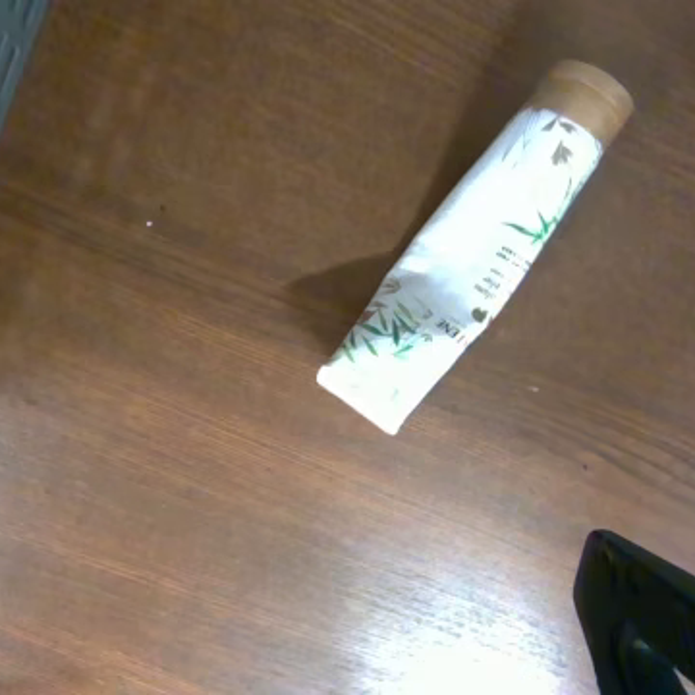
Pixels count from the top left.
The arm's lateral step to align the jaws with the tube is 100 millimeters to the right.
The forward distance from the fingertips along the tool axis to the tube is 248 millimeters.
